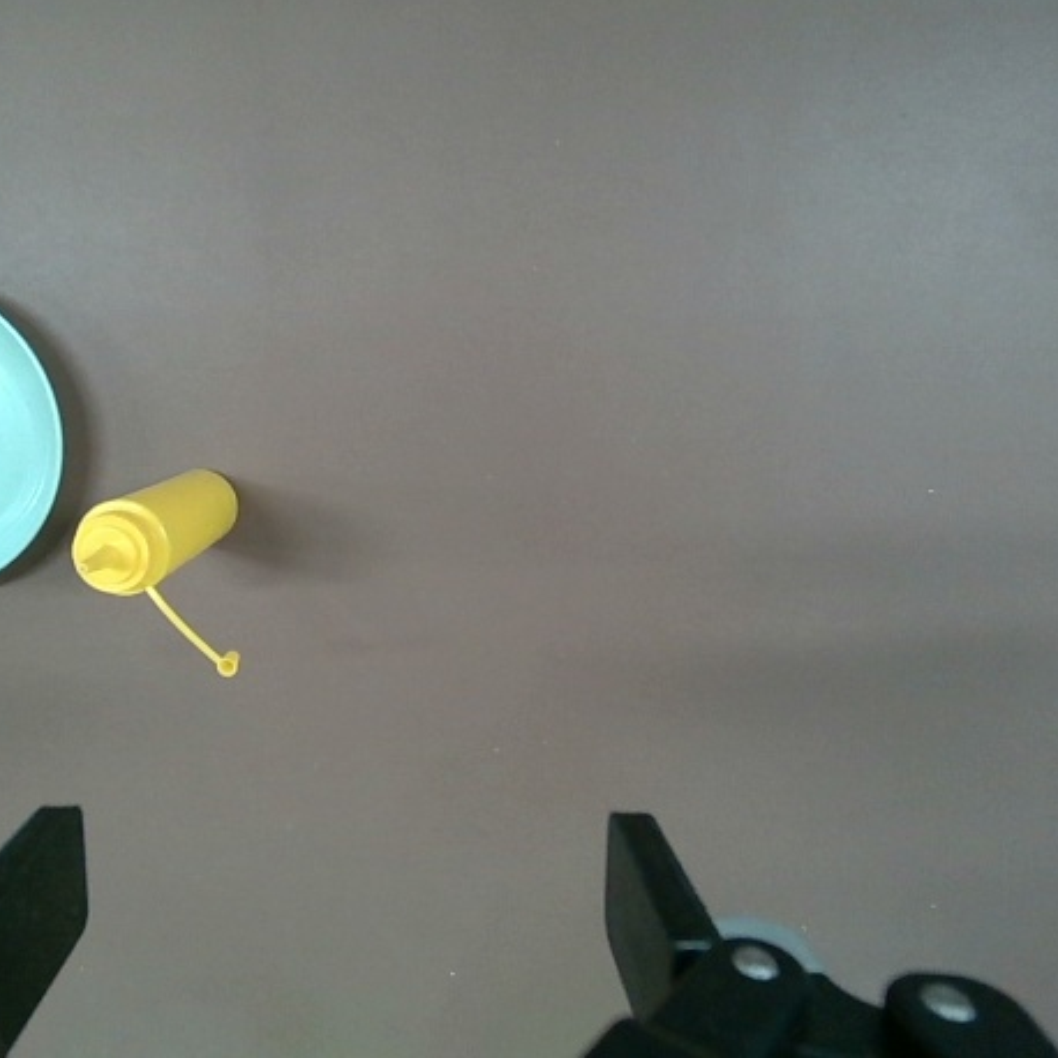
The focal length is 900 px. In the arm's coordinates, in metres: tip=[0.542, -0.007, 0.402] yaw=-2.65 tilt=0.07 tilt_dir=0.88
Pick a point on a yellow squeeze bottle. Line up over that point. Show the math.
Yellow squeeze bottle: pixel (146, 532)
Spot straight below the gripper: (433, 510)
Error right in the picture ≈ -0.132 m
Error up in the picture ≈ 0.010 m, ignoring height (the point only appears below the landing spot because of the viewpoint)
Picture right, in the arm's axes = (cos(yaw), sin(yaw)) = (cos(-2.65), sin(-2.65)) = (-0.882, -0.472)
Picture up, in the arm's axes = (-sin(yaw), cos(yaw)) = (0.472, -0.882)
Move = error right × picture right + error up × picture up = -0.132 × (-0.882, -0.472) + 0.010 × (0.472, -0.882) = (0.121, 0.053) m
Goal = tip + move = (0.542, -0.007) + (0.121, 0.053) = (0.663, 0.046) m
Length of the move = √(0.121² + 0.053²) = 0.132 m
Lined up already (within 0.02 m)? 0.132 ≥ 0.02, so no
